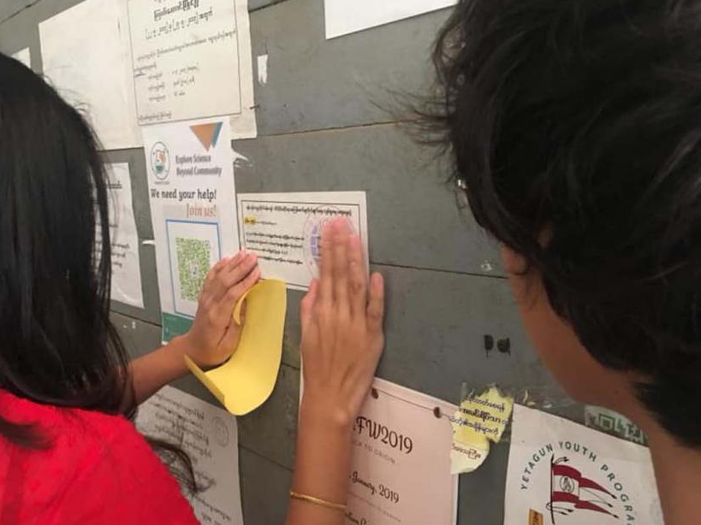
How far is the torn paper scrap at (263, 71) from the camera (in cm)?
77.1
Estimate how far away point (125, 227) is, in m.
1.116
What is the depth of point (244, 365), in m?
0.870
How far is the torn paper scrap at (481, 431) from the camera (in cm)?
65.1
